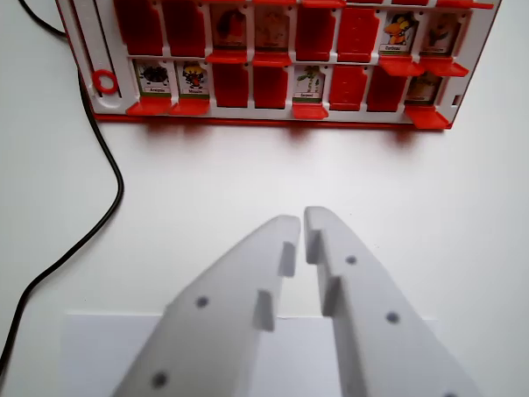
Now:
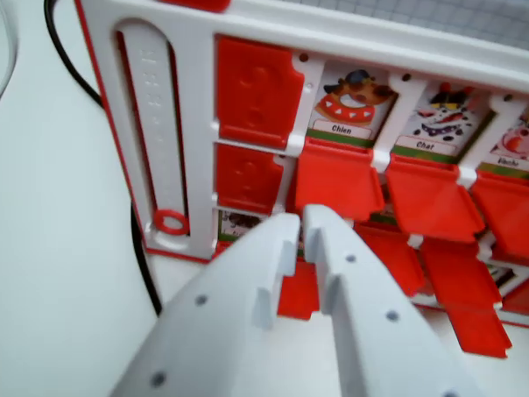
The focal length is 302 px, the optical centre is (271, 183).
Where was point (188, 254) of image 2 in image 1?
[124, 114]
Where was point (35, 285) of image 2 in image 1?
[19, 159]
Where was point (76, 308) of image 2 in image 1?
[51, 169]
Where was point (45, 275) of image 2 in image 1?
[26, 151]
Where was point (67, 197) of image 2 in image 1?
[36, 97]
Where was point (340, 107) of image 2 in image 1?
out of view
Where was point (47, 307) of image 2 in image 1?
[29, 172]
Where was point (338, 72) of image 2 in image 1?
out of view
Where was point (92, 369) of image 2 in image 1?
[67, 209]
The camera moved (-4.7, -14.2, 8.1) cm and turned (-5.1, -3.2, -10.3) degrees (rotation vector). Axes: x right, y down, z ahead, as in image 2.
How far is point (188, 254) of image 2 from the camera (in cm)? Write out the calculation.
In image 1: (124, 114)
Lens distortion: small
Corrected for the turn = (124, 114) rotated by (5.1, 3.2, 10.3) degrees = (157, 63)
Disparity in y = 63 − 254 = -191 px
Pixels from centre = 63 − 183 = -120 px
Depth = (focal length × move down − pixels from centre × move ahead) / disparity = (302 × (-14.2) − (-120) × 8.1) / (-191) = (-4288.4 − (-972)) / (-191) = -3316.4 / (-191) = 17.4 cm
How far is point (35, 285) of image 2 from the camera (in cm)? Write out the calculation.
In image 1: (19, 159)
Lens distortion: small
Corrected for the turn = (19, 159) rotated by (5.1, 3.2, 10.3) degrees = (53, 91)
Disparity in y = 91 − 285 = -194 px
Pixels from centre = 91 − 183 = -92 px
Depth = (focal length × move down − pixels from centre × move ahead) / disparity = (302 × (-14.2) − (-92) × 8.1) / (-194) = (-4288.4 − (-745.2)) / (-194) = -3543.2 / (-194) = 18.3 cm
